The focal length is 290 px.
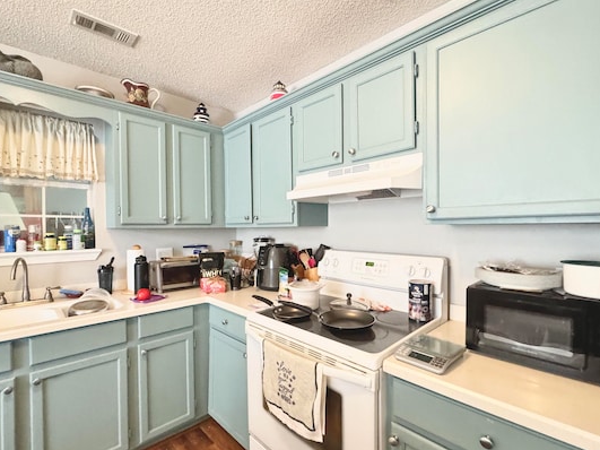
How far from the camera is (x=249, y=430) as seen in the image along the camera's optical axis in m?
1.58

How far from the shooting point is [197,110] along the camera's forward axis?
2.44 meters

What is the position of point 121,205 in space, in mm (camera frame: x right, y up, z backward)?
(-1257, 135, -1970)

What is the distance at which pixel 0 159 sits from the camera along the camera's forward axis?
1700 mm

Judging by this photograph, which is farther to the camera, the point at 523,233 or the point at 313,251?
the point at 313,251

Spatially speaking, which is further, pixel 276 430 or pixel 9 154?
pixel 9 154

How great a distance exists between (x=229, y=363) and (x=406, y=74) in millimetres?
1906

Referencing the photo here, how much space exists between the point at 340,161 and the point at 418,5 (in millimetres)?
920

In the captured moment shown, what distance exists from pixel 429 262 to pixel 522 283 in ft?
1.51

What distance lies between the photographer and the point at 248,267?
2.52m

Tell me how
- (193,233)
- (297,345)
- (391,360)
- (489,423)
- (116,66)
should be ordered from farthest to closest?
(193,233), (116,66), (297,345), (391,360), (489,423)

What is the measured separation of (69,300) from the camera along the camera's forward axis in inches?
72.7

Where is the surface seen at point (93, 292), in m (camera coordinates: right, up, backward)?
(-1.43, -0.47, -1.91)

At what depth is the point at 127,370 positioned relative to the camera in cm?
165

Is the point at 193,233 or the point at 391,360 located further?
the point at 193,233

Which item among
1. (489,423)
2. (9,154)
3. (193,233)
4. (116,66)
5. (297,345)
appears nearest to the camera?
(489,423)

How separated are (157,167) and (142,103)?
489 mm

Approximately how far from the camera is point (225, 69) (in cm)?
214

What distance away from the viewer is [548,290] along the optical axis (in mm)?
1072

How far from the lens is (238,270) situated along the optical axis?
7.34 feet

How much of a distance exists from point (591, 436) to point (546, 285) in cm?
52

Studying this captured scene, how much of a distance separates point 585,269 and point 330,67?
6.28 feet

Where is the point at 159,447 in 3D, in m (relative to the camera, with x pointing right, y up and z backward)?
(-0.91, -1.45, -1.78)
